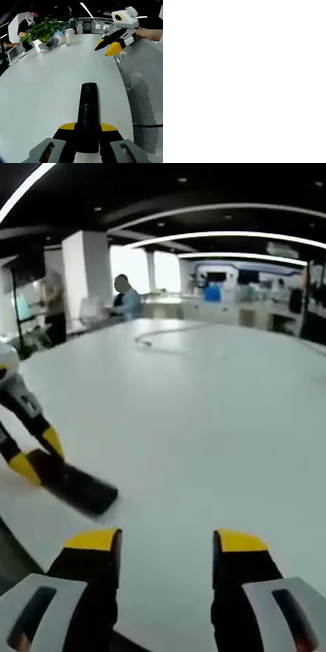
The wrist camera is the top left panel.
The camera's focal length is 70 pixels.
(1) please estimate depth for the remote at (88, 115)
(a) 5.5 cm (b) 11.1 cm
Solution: b
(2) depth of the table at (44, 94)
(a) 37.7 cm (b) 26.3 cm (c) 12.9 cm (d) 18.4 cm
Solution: d
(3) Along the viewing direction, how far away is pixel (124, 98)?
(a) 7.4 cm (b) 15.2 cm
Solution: b
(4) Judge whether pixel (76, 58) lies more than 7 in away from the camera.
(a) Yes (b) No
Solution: a
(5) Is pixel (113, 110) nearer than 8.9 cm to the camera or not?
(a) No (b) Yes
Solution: a
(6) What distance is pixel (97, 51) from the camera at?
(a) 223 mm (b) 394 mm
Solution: b
